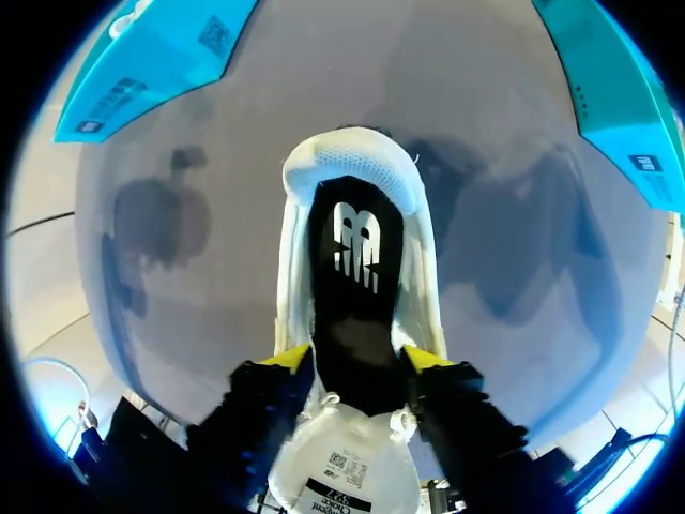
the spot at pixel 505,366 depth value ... 20.8 centimeters
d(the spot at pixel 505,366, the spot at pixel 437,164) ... 23.9 centimeters
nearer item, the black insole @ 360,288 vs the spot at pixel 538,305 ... the black insole @ 360,288
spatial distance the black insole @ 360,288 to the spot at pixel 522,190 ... 17.4 centimeters
